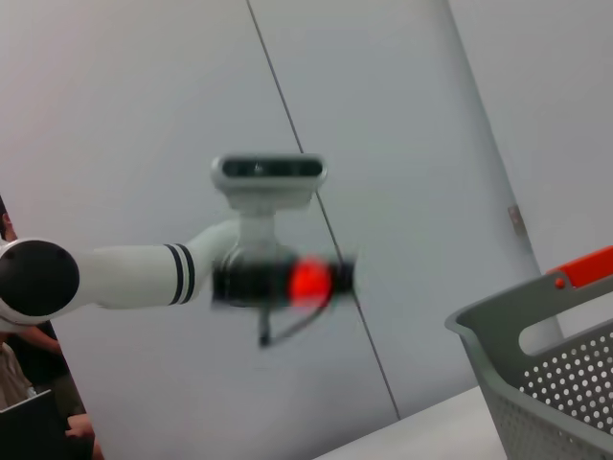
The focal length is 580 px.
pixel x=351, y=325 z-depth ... 32.8 inches.
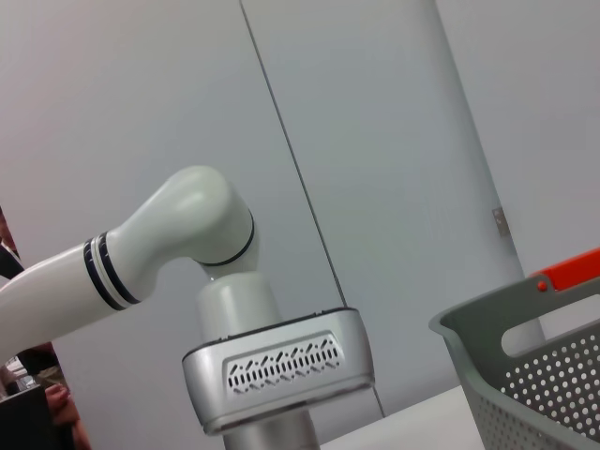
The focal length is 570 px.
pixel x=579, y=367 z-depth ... 20.7 inches.
